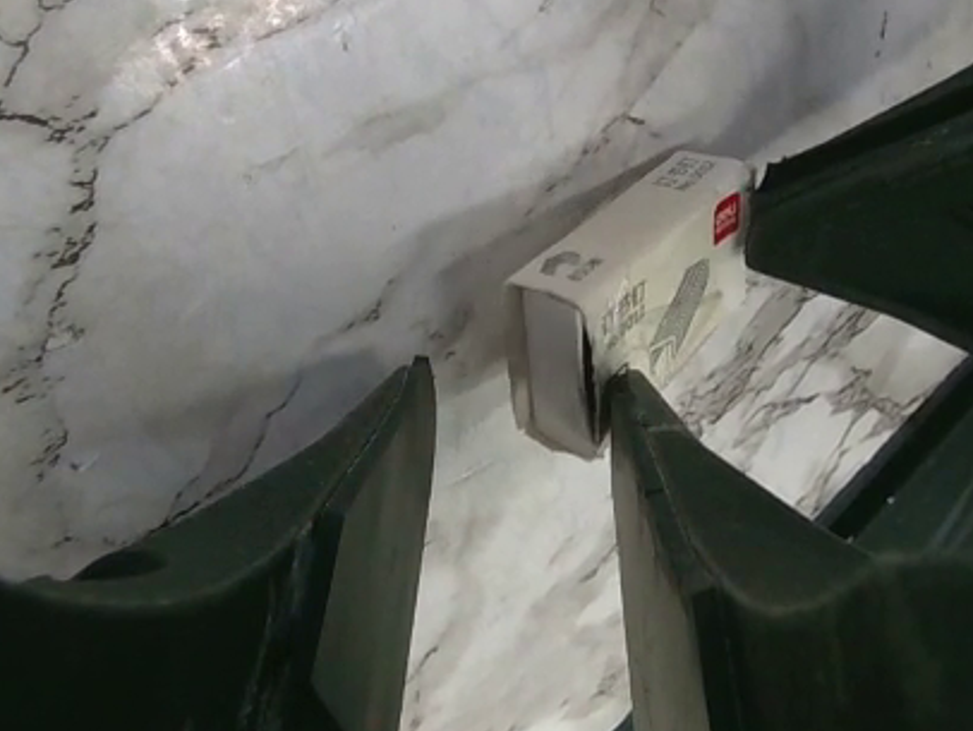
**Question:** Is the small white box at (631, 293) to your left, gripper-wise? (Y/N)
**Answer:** N.

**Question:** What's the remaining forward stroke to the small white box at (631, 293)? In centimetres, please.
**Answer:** About 1.4 centimetres, forward only.

